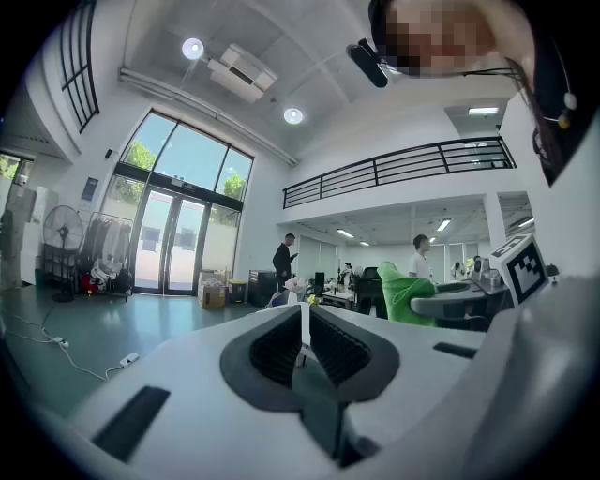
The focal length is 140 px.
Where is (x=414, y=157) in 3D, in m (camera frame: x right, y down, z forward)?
(2.427, -1.729, 2.331)

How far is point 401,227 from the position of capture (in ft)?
13.454

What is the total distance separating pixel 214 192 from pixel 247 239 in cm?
157.5

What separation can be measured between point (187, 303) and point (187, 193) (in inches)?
99.53

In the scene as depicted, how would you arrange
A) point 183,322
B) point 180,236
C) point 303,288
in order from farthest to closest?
point 180,236, point 183,322, point 303,288

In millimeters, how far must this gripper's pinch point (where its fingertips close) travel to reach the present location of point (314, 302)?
1056

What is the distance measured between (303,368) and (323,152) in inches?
209.57

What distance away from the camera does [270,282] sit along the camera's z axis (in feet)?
10.964

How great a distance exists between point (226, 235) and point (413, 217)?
489.7 centimetres

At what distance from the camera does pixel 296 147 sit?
15.894 ft

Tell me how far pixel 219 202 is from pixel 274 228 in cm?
182.6

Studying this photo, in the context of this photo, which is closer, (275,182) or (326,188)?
(326,188)

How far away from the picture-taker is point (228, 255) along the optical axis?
11.757 feet

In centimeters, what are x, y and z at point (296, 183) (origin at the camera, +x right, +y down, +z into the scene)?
(-19.2, -185.6, 460.9)

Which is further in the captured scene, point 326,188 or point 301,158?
point 301,158

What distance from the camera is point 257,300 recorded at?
119.67 inches

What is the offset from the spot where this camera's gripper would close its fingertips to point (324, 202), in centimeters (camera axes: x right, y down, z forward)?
(55.2, -94.8, 332.6)

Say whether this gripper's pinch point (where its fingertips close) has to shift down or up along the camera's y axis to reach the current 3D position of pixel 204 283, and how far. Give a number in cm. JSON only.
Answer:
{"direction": "down", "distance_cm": 89.5}

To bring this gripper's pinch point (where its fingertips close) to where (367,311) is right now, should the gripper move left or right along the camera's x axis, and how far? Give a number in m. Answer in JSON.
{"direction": "right", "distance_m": 0.889}

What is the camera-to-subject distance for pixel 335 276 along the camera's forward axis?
7282 millimetres

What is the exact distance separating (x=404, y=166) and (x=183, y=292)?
18.895 ft

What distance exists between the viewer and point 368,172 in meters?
2.999

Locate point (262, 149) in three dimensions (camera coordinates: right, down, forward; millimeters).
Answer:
(-1344, -3019, 4272)

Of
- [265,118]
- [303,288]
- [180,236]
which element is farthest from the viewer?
[265,118]

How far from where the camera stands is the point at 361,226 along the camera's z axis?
4604 mm

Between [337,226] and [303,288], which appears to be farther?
[337,226]

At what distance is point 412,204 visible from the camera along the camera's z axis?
2258 mm
